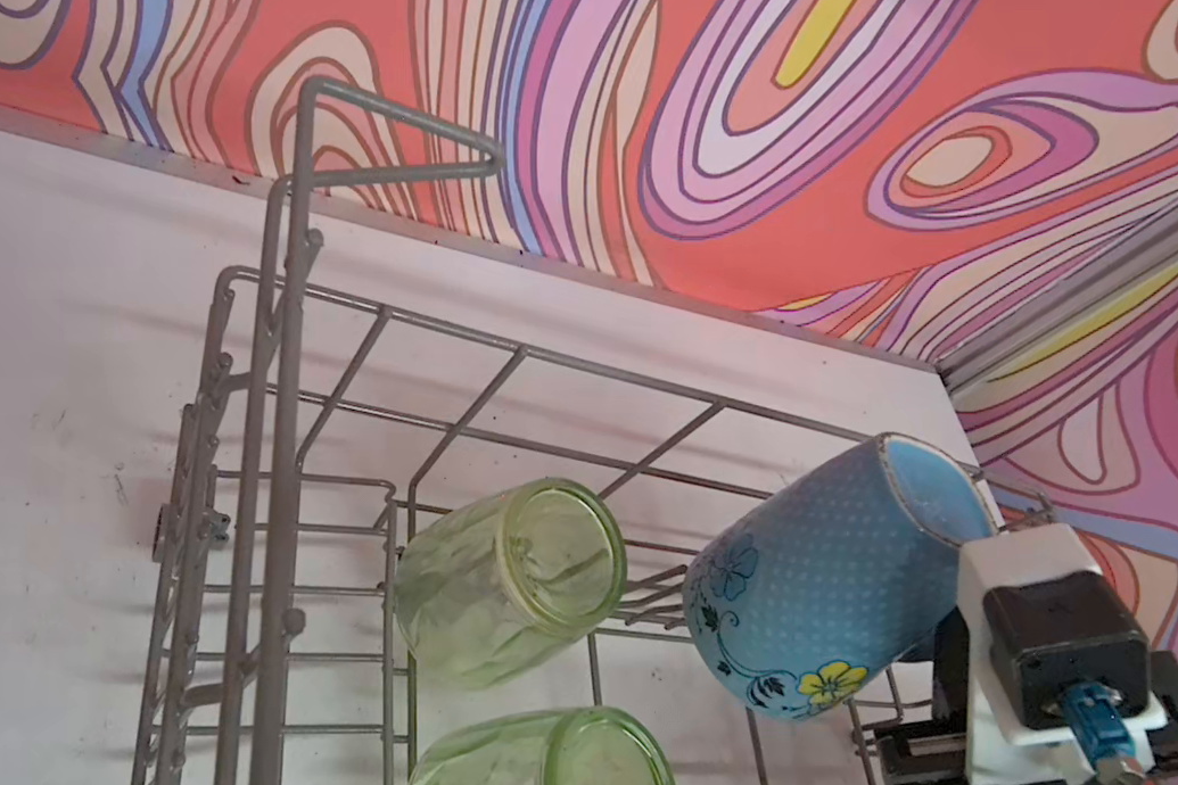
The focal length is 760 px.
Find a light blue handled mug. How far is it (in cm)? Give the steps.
Location: (822, 587)
Edges: (713, 670), (967, 475)
Apparent span = sqrt((967 - 713)**2 + (670 - 475)**2) = 320 px
Physical span ~ 12.3 cm
Depth = focal length * physical span / apparent span = 760 * 12.3 / 320 = 29.2 cm
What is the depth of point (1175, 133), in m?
0.632
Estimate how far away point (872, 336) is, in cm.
82.0
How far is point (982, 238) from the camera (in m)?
0.714
